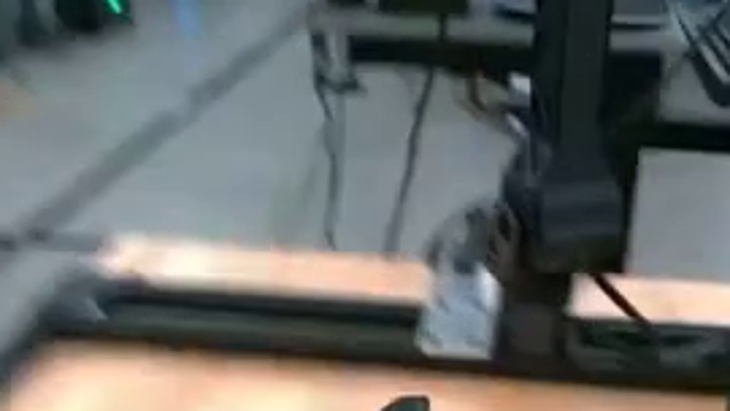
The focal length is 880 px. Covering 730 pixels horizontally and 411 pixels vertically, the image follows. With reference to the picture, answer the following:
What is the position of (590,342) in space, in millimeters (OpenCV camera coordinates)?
(170, 102, 636)

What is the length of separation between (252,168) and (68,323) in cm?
253.0

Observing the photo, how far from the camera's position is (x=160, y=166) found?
323.0 centimetres

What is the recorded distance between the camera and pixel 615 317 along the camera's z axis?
2.175 ft

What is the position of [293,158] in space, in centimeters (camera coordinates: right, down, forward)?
(-24.5, -16.5, 327.3)

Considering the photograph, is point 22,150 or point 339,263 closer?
point 339,263

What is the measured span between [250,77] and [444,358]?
365.2cm

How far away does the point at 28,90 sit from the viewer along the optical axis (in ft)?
13.05

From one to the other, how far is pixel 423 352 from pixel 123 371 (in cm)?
21.3

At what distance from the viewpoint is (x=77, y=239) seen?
107.23 inches

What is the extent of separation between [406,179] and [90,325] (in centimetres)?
246.1

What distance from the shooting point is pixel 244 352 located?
66.3cm

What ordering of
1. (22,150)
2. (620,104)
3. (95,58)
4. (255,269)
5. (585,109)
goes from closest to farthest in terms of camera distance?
1. (585,109)
2. (255,269)
3. (620,104)
4. (22,150)
5. (95,58)

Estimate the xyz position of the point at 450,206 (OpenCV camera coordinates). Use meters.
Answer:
(0.291, 0.007, 2.916)

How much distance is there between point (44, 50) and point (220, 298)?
163.93 inches

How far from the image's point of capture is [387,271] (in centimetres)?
76.6

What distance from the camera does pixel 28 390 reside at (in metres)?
0.63

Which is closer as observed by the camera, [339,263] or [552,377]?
[552,377]

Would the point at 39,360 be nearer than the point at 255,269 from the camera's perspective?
Yes

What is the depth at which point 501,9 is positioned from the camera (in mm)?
1093

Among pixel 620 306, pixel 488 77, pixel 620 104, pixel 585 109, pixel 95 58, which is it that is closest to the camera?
pixel 585 109

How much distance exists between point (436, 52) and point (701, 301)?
19.09 inches

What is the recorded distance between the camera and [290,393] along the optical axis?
2.028ft
